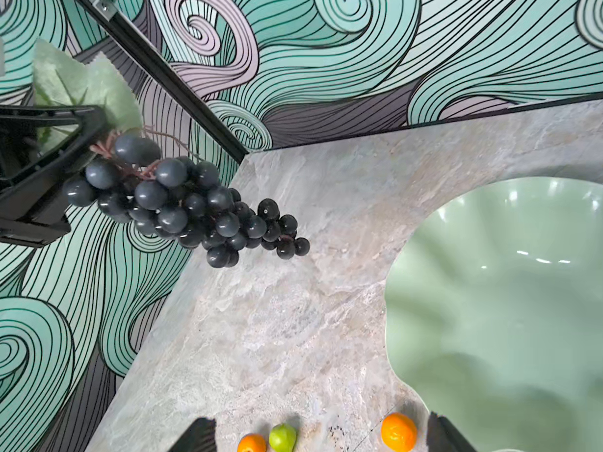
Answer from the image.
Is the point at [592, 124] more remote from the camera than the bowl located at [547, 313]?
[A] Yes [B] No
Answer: A
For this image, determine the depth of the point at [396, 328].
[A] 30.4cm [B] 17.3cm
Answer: A
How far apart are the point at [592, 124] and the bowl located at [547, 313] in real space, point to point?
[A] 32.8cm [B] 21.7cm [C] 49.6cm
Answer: B
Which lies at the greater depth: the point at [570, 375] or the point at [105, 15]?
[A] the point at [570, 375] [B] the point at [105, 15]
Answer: B
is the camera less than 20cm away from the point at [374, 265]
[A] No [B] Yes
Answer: A
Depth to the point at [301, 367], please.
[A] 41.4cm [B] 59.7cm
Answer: A
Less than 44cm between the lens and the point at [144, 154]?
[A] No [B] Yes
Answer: B
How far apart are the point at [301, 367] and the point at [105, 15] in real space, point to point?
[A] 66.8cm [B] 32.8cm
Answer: A
